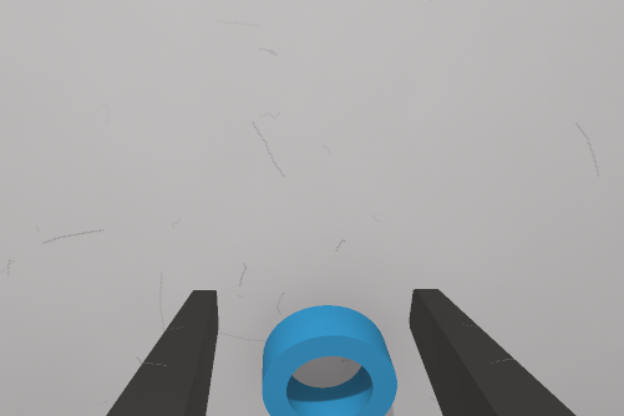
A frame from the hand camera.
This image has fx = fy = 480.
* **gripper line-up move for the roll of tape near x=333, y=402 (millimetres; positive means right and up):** [+15, -85]
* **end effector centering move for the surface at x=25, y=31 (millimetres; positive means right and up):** [-81, +52]
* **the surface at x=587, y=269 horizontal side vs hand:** right
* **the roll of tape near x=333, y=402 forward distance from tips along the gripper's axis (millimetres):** 60
